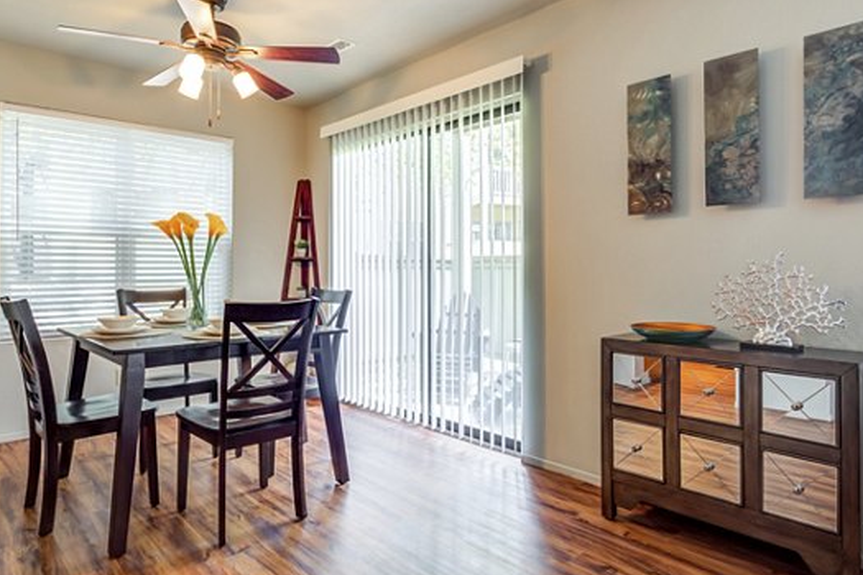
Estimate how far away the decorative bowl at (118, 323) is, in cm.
269.1
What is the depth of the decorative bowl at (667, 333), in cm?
232.0
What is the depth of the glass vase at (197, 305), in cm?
292.0
